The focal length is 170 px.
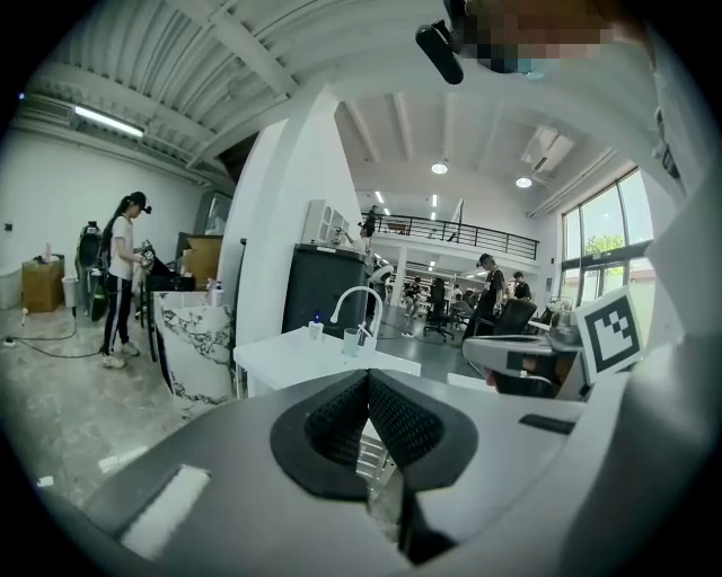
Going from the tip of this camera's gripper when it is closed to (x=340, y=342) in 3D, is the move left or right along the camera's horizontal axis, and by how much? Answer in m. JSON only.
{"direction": "left", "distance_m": 0.144}

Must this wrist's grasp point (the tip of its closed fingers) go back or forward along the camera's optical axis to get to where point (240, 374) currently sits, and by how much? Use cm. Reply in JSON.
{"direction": "forward", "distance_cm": 47.6}

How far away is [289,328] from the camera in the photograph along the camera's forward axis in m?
1.211

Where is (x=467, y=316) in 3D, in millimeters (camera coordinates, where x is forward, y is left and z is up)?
(3831, -2570, -739)

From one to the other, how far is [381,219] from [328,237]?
431.8cm

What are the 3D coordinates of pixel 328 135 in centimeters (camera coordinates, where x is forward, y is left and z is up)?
(230.1, 60.4, 257.3)

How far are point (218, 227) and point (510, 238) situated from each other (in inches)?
316.36

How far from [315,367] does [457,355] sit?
102.15 inches

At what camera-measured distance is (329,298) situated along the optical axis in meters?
1.172

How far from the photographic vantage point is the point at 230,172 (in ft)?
7.254

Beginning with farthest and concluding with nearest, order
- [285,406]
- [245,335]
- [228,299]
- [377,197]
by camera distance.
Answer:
[377,197] > [228,299] > [245,335] > [285,406]

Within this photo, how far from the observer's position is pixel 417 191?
5.720 metres

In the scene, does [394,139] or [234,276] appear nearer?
[234,276]

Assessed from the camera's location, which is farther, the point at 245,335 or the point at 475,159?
the point at 475,159

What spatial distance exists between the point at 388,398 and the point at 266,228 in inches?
44.24

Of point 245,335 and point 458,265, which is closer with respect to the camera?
point 245,335

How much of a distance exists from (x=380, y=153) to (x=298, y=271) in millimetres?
6977

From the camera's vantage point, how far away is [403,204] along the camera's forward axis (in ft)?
20.529

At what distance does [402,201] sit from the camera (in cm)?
622.3

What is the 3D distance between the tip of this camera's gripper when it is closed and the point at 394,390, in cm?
3.4

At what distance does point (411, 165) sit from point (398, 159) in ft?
1.809

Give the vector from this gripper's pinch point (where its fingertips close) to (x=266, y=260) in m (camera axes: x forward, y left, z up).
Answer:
(0.849, 0.609, 0.212)

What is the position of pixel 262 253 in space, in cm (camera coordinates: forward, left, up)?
(93.4, 62.0, 20.5)

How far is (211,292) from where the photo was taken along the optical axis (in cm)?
94.8

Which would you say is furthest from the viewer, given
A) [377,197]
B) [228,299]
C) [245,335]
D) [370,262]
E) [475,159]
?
[377,197]

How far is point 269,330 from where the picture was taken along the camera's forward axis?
3.522ft

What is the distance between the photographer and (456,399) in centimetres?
6.2
